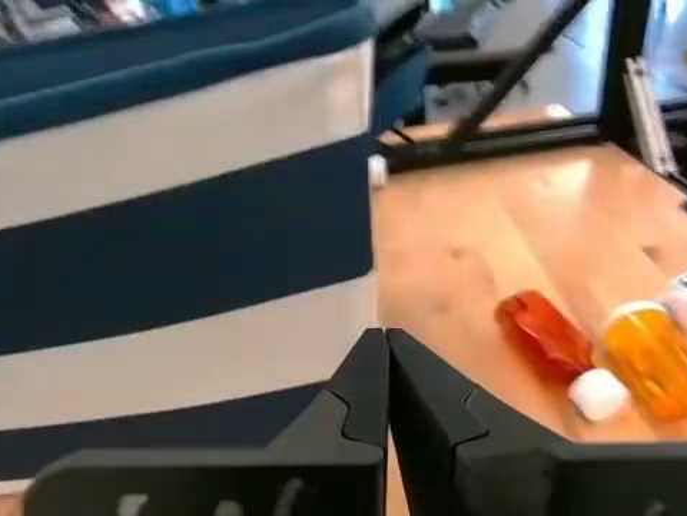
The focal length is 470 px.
Input: How much distance separates the camera from the point at <78, 359> (mm)? A rough figure will do.
Output: 220
Input: What distance is the point at <475, 419> from the camera at (mm)? A rough figure will do.
Output: 64
Input: Please report the distance between the lens and the point at <365, 122>. (Unit: mm) A rough figure will do.
Output: 165
Input: Tell me the distance from the viewpoint to the point at <666, 192>. (Unit: mm) A rough figure will do.
Output: 513
Input: I want to know how far the point at <365, 122> is from the point at <607, 478>. (Unit: mm) A rough figure will do.
Output: 145
Input: distance camera the point at <607, 478>
(Unit: mm) A rough figure will do.
Output: 35
Input: What's the 3D distance the point at <78, 359> to the point at <679, 254> (mm)? A rough figure will do.
Output: 482
Input: Please compute the straight-line distance between the point at <400, 232> and the point at <475, 419>. (Unit: mm) A rough figure will do.
Output: 471
